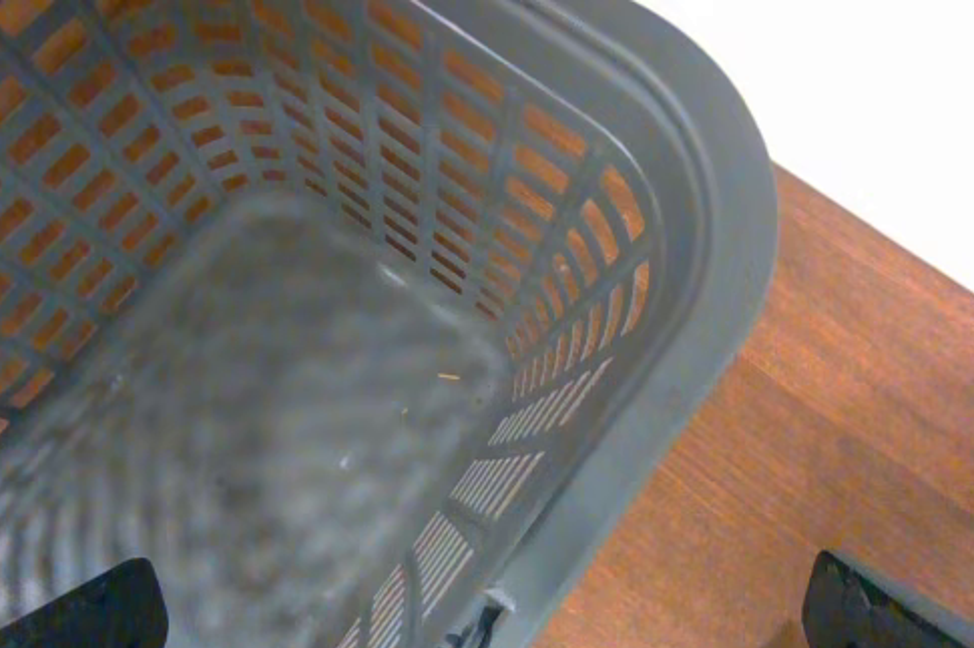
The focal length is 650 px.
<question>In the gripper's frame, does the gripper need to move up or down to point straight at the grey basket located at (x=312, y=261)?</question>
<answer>down</answer>
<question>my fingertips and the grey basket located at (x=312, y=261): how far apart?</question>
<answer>364 millimetres</answer>
